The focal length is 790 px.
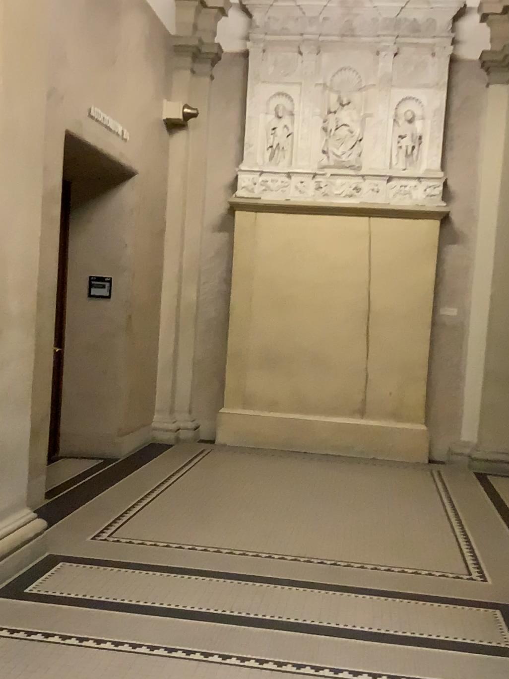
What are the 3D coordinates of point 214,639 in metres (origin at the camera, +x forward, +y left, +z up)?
(3.54, 0.18, -1.34)

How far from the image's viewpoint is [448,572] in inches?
179

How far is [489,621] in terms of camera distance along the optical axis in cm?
393

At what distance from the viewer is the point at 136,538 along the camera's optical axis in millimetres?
4826

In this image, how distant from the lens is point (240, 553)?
4.68 m

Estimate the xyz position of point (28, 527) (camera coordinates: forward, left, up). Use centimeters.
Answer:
(454, 129, -107)

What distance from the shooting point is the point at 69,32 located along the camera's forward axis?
471 cm

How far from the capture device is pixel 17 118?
4.11 meters

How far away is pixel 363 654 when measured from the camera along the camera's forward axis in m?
3.47

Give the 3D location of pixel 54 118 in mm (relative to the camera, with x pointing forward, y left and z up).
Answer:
(4541, 1134, 1252)

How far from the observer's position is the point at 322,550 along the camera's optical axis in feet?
15.7

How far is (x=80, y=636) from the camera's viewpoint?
11.5 ft
